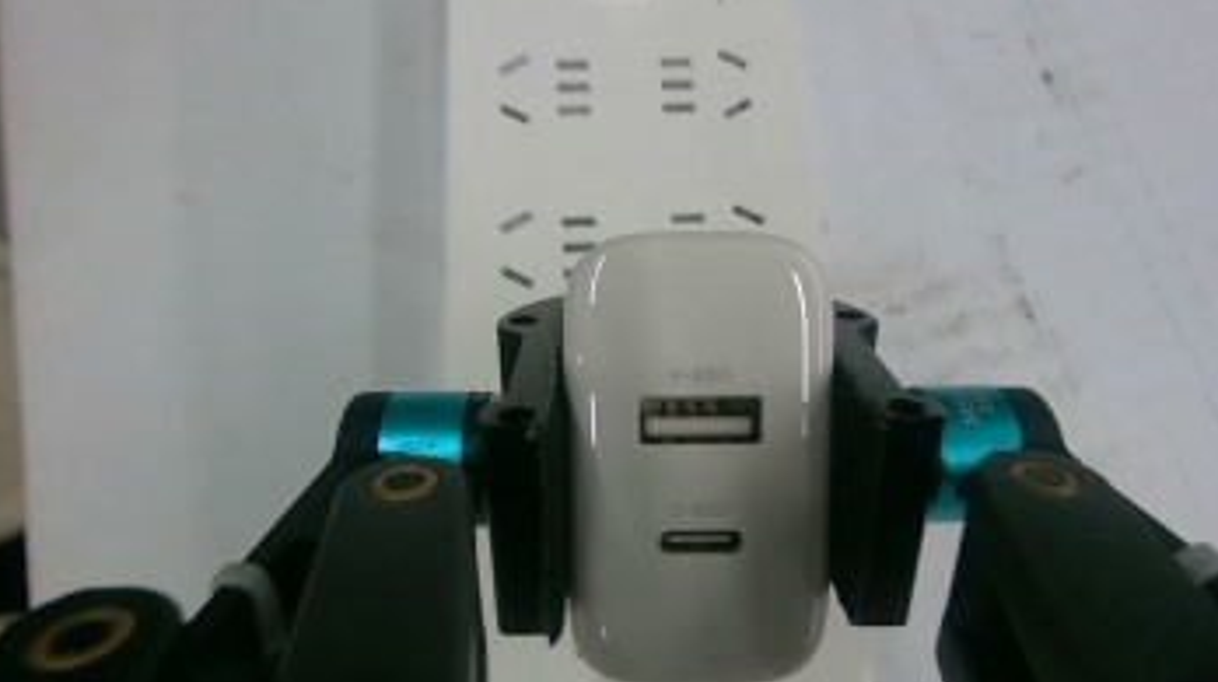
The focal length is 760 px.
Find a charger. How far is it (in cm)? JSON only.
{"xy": [694, 306], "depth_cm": 9.5}
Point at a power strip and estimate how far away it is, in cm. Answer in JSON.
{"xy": [628, 92], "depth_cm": 18.4}
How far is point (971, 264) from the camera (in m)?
0.209
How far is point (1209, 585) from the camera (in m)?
0.068
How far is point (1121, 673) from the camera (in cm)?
5.4
